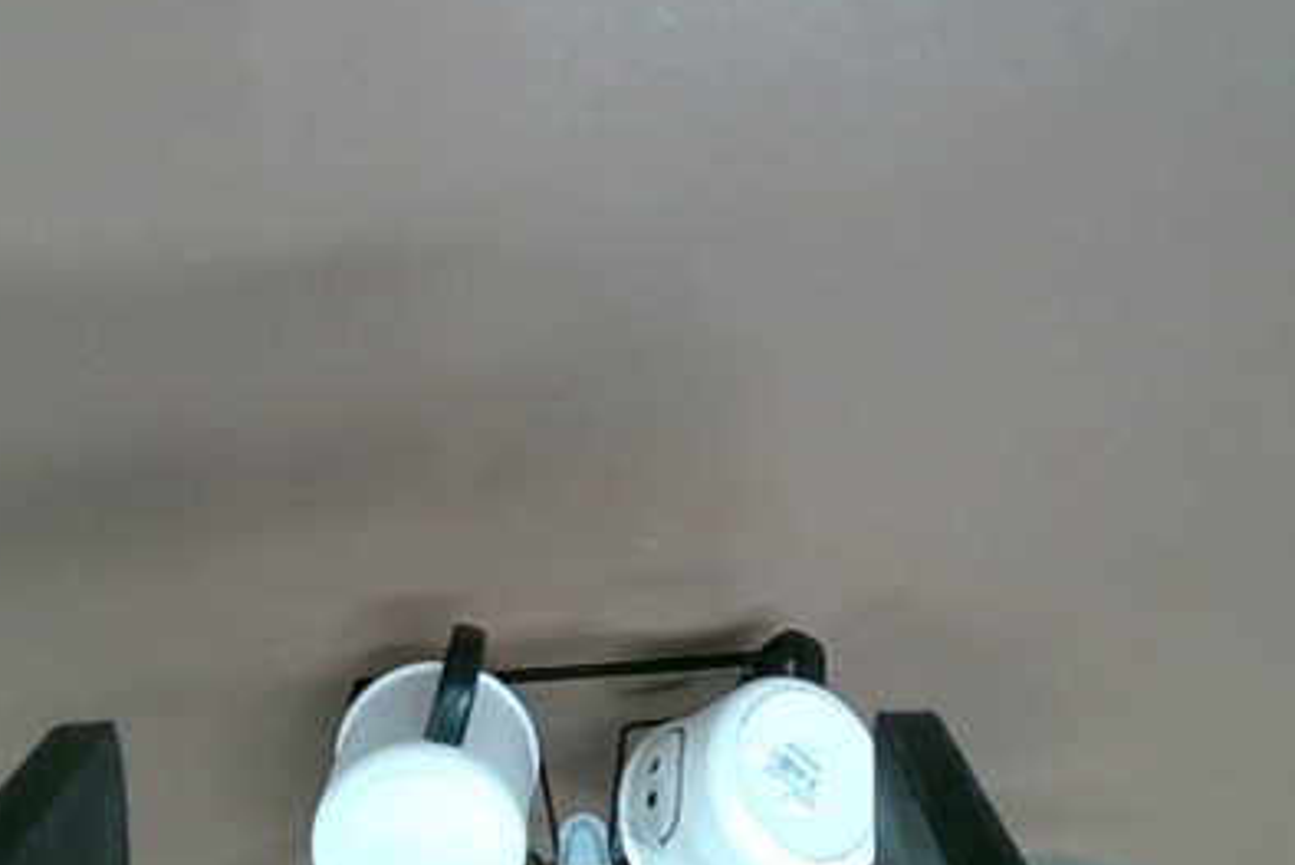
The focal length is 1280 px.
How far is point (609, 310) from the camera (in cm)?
62.3
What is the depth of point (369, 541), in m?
0.639
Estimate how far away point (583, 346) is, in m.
0.626
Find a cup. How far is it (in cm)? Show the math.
Position in the image: (422, 814)
Opposite edges: (332, 770), (530, 803)
Apparent size = sqrt((530 - 332)**2 + (803 - 770)**2) = 201 px
Real size ~ 8.2 cm
Depth = focal length * real size / apparent size = 1280 * 8.2 / 201 = 52.2 cm
